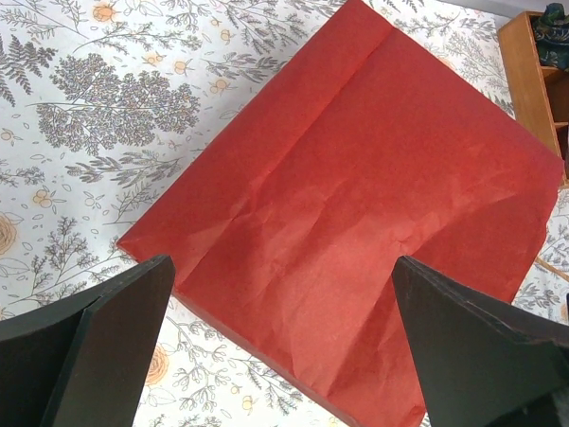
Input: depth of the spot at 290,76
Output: 31.0 centimeters
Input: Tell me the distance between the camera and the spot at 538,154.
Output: 32.6 centimeters
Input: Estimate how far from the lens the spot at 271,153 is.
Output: 28.1 centimeters
